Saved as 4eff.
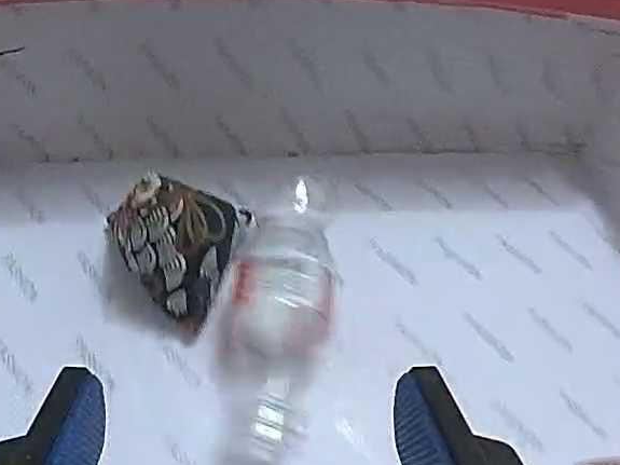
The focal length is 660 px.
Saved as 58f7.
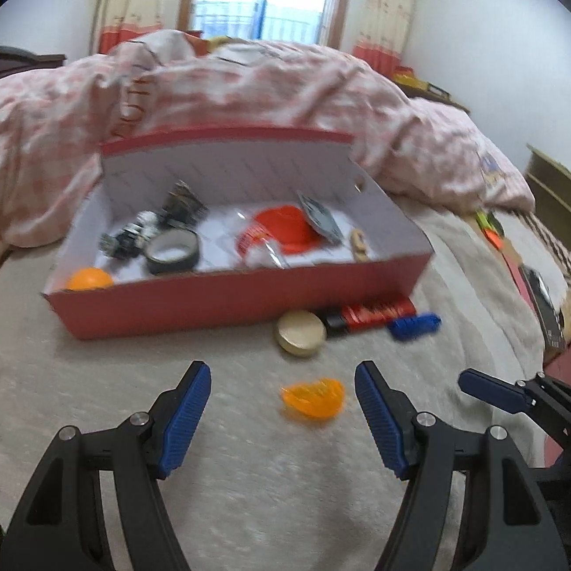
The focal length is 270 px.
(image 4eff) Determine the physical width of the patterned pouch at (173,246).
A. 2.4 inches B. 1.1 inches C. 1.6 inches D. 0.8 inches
C

